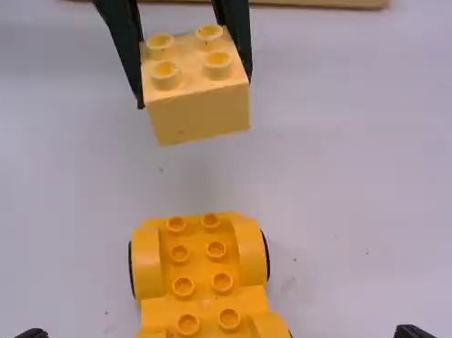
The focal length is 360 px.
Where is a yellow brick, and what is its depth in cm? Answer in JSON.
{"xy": [195, 84], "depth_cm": 10.6}
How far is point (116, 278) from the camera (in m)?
0.17
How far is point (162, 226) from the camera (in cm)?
16.8
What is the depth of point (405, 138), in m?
0.25
